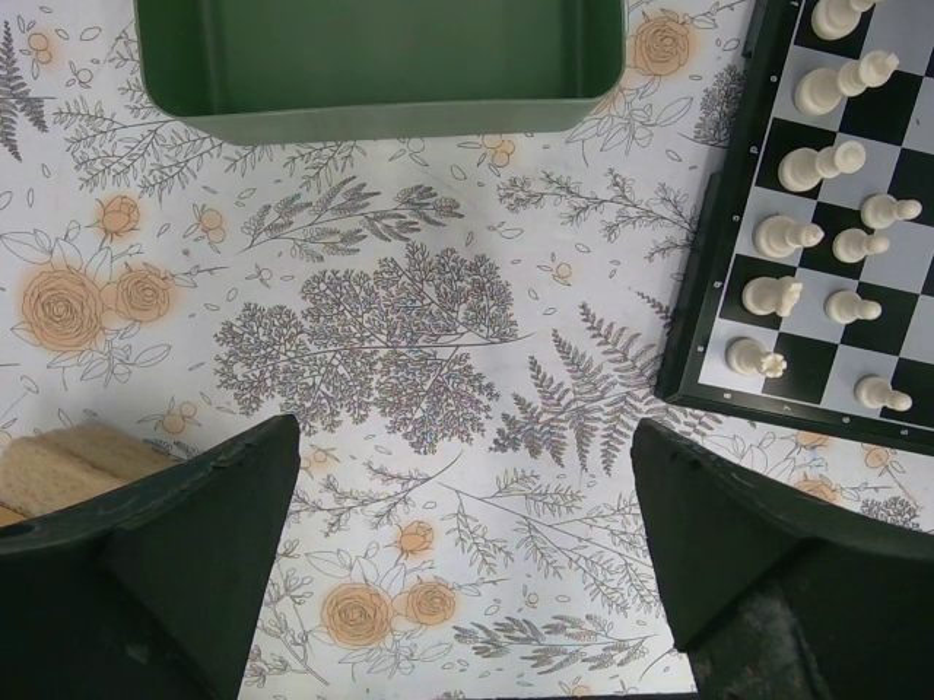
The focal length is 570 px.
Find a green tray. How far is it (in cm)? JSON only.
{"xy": [251, 72], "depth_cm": 26.5}
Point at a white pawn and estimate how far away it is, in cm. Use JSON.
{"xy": [854, 244], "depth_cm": 26.4}
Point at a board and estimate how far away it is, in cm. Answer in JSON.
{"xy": [890, 117], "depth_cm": 26.0}
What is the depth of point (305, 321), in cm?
28.6
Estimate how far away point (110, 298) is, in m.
0.282
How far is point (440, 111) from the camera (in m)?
0.226
